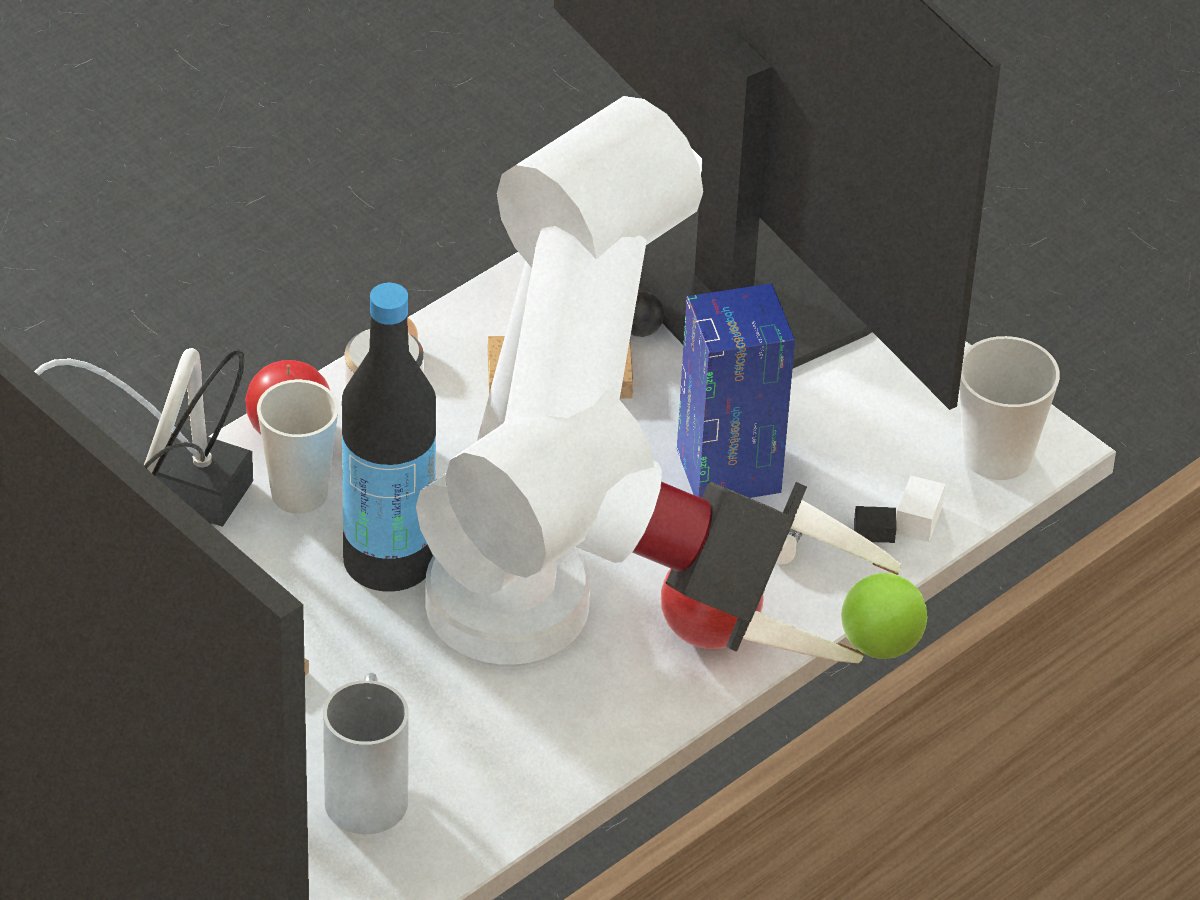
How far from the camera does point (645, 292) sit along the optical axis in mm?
3927

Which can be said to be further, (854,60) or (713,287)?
(713,287)

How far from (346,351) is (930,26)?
57.5 centimetres

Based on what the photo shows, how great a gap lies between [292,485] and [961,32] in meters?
0.690

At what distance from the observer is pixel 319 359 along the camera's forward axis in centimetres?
491.2

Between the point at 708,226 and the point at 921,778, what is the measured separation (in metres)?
0.826

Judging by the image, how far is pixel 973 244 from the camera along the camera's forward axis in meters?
3.608

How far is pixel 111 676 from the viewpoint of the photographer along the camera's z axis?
131.40 inches

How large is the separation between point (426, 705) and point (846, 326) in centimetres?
56.9

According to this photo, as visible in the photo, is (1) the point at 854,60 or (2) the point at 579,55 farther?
(2) the point at 579,55

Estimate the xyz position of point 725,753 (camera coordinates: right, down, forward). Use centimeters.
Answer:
(12.6, 30.6, 453.4)

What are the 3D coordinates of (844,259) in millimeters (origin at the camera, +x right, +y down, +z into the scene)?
(206, -161, 3795)

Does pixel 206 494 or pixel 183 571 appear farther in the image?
pixel 206 494

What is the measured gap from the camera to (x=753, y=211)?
12.743ft

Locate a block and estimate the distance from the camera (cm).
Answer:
(876, 523), 376.5 cm

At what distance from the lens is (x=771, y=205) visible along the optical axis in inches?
152.37

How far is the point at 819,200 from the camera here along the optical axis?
12.444ft

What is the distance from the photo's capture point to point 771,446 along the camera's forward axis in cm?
376.9
